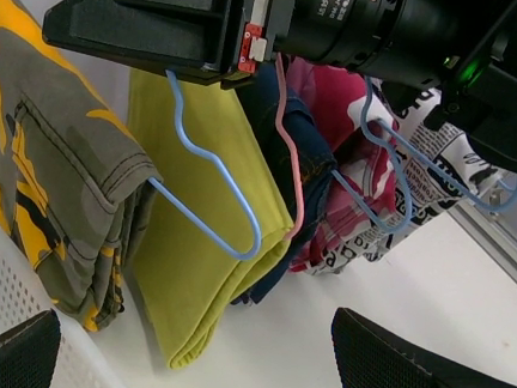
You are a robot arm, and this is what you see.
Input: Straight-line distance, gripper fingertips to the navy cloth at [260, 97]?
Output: 28.2 cm
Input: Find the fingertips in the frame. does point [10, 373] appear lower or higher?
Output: lower
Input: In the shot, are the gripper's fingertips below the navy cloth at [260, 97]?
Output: yes
